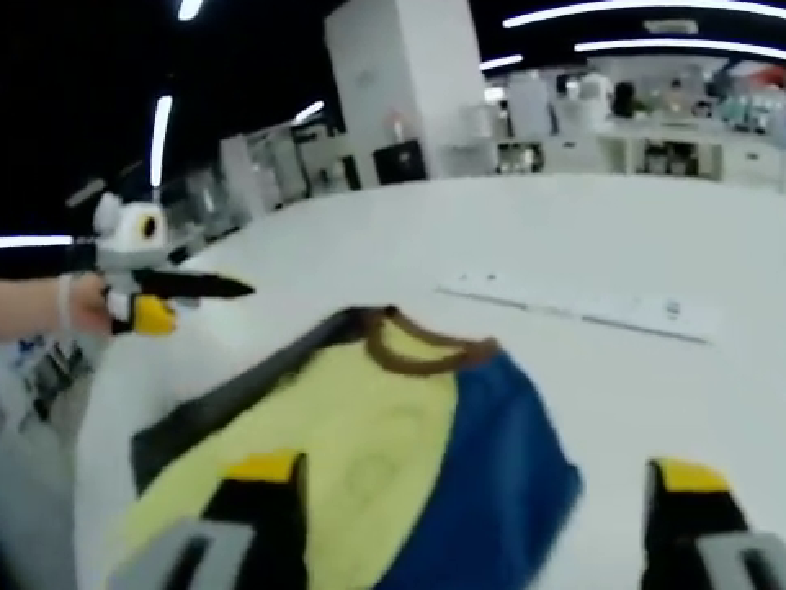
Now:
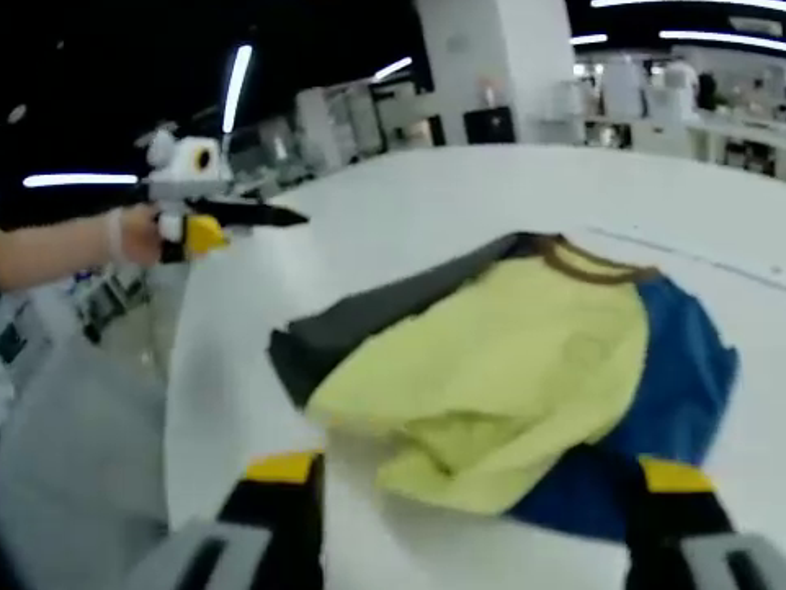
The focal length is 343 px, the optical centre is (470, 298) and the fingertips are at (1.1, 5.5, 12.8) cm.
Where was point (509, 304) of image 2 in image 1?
[308, 412]
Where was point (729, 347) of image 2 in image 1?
[567, 464]
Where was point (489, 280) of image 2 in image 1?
[303, 377]
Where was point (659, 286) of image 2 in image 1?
[487, 373]
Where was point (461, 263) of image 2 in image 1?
[283, 356]
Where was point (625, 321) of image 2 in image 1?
[425, 432]
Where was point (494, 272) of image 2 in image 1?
[312, 364]
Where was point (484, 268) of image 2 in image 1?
[305, 360]
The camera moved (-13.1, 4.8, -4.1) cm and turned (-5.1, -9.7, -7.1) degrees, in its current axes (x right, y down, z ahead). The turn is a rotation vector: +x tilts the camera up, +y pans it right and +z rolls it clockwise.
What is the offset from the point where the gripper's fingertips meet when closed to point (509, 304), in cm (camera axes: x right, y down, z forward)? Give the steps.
Match in image 1: (308, 412)
Lens distortion: too large to triangulate
Depth by eye ≈ 31.4 cm
Right of the camera = (x - centre x) × depth / focal length = (509 - 470) × 31.4 / 343 = 3.6 cm
Down from the camera = (y - centre y) × depth / focal length = (304 - 298) × 31.4 / 343 = 0.5 cm
From the fingertips = (right, down, depth) - fingertips = (3.6, 0.5, 31.4) - (1.1, 5.5, 12.8) = (2.5, -5.0, 18.6) cm
Would the fingertips close on that exact spot? no
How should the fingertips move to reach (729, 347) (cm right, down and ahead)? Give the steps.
Match in image 1: (567, 464)
Lens distortion: too large to triangulate
Depth by eye ≈ 21.1 cm
Right of the camera ≈ 20.3 cm
Down from the camera ≈ 3.8 cm
From the fingertips = (right, down, depth) - fingertips = (20.3, 3.8, 21.1) - (1.1, 5.5, 12.8) = (19.2, -1.7, 8.3) cm
Would the fingertips close on that exact spot? no
